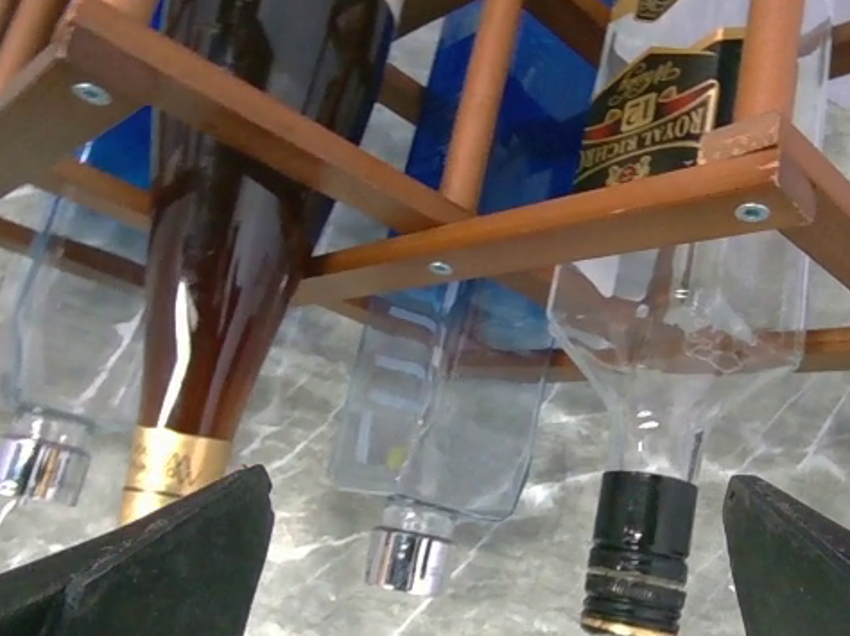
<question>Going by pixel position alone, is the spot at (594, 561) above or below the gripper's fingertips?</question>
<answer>Below.</answer>
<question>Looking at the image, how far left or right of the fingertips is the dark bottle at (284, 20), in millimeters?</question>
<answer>71 mm to the left.</answer>
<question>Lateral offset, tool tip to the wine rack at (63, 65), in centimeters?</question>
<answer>9.6 cm to the left.</answer>
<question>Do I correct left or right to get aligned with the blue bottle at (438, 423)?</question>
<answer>Left.</answer>
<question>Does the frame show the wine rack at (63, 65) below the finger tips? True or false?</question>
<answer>False.</answer>
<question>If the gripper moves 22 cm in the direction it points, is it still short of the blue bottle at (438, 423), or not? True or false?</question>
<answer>False.</answer>
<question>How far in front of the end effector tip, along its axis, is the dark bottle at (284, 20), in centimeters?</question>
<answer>Around 16.7 cm.</answer>
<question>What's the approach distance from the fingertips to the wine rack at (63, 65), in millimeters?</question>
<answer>Around 82 mm.</answer>
